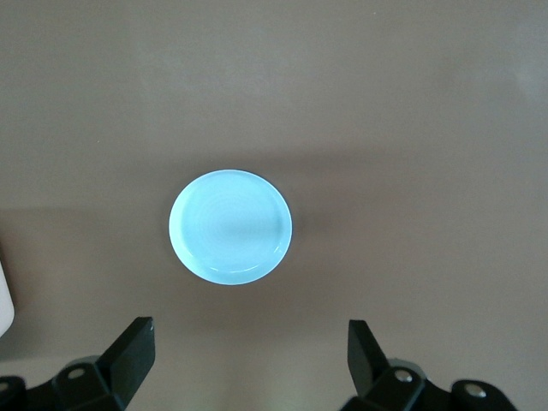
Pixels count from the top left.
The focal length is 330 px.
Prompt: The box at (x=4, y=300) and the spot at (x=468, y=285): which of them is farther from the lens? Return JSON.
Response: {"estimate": "spot at (x=468, y=285)"}

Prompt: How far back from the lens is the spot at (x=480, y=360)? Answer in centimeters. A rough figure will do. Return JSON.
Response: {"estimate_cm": 63}

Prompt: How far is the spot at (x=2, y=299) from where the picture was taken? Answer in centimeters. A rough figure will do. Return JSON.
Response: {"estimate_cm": 49}

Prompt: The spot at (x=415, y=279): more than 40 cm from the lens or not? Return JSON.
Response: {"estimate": true}

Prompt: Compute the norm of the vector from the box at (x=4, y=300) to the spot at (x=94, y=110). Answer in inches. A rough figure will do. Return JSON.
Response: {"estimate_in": 13}

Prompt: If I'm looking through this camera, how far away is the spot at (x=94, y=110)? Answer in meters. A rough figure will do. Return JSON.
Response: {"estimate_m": 0.46}

